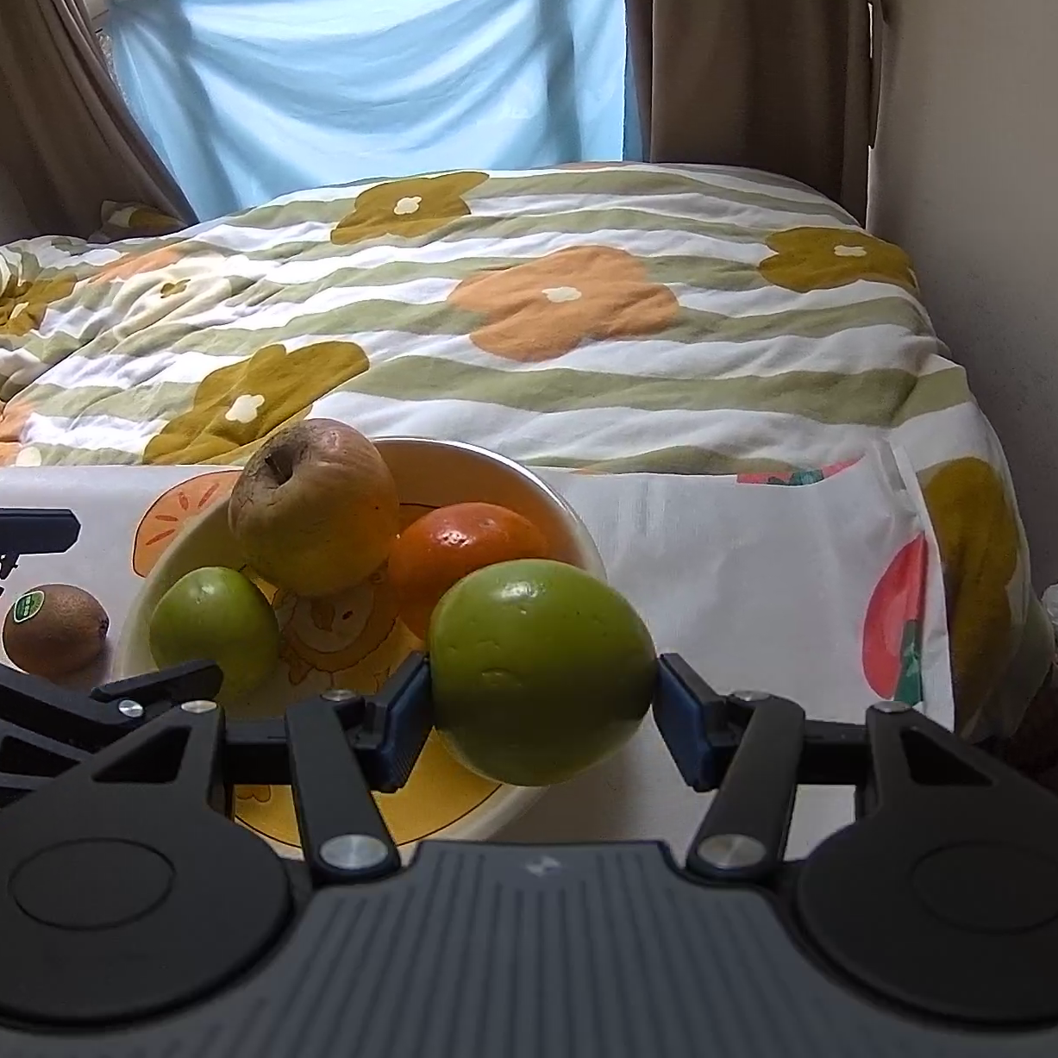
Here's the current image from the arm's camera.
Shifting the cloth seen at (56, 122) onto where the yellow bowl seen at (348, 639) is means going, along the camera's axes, 1230 mm to the right, 1117 mm down and 858 mm back.
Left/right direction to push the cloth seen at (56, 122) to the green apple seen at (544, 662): right.
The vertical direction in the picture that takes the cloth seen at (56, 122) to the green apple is down.
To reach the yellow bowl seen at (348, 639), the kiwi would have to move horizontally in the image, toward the right.
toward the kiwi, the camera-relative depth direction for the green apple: farther
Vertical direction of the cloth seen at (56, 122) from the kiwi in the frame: up
